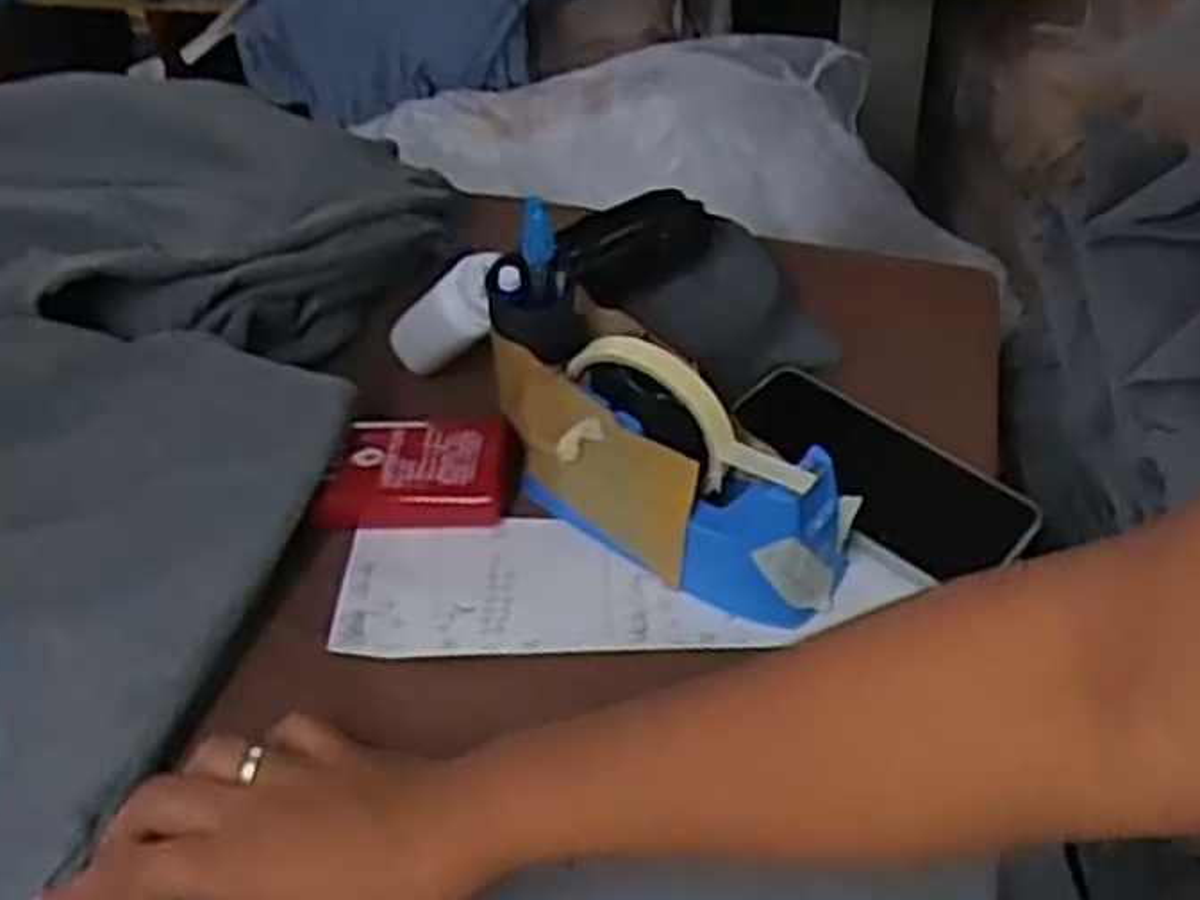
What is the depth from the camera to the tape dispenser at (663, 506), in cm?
57.3
